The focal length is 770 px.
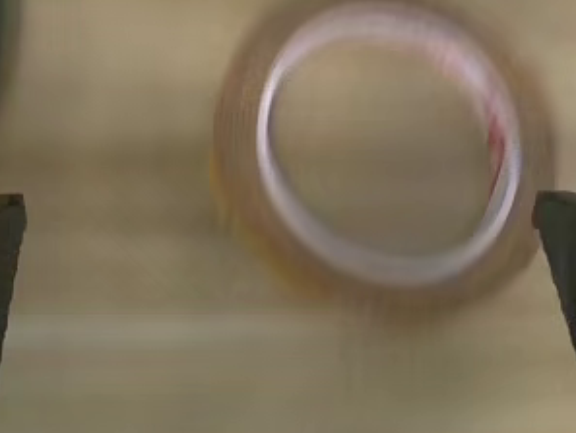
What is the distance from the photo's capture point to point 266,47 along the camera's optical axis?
0.731 ft

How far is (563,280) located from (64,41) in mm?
154

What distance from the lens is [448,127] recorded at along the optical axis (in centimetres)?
23.7

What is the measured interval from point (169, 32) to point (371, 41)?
0.06m

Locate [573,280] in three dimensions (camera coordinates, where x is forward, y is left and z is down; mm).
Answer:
(99, -35, 8)

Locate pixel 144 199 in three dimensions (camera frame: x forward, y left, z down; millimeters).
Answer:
(201, 38, -5)

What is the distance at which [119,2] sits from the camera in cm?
21.4

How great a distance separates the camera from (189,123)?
210mm

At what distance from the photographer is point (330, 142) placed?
0.22 meters

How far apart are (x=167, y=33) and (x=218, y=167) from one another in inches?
1.68

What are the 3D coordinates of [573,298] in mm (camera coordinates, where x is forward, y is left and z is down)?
(99, -35, 10)

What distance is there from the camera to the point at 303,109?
221 millimetres

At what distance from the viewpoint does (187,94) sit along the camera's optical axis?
212 millimetres

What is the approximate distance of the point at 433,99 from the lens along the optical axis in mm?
238

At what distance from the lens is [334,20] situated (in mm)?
229
